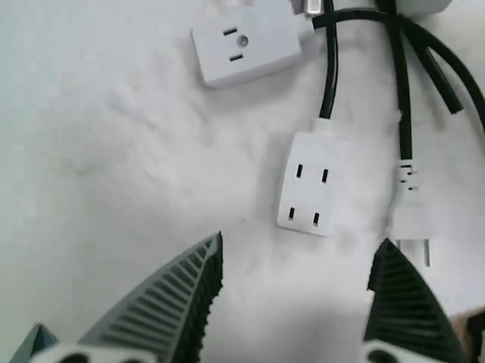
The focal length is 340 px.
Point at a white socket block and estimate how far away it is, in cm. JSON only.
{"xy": [308, 185], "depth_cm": 16.5}
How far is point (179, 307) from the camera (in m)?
0.089
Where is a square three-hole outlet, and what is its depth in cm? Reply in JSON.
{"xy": [242, 45], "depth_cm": 16.6}
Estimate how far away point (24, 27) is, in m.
0.218
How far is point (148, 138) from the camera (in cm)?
20.3
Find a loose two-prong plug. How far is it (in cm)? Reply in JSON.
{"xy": [411, 222], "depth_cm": 17.0}
